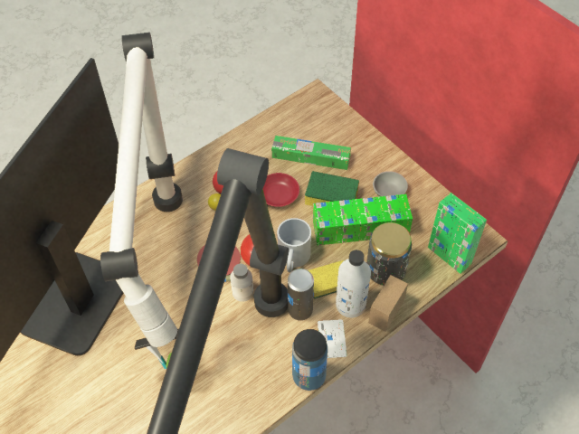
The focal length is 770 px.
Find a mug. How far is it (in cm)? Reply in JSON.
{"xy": [295, 236], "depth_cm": 175.0}
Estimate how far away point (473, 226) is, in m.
1.574
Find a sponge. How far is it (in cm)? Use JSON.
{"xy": [329, 188], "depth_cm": 180.2}
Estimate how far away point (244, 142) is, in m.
1.936
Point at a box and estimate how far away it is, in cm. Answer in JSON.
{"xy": [311, 152], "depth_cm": 186.8}
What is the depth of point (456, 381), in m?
2.547
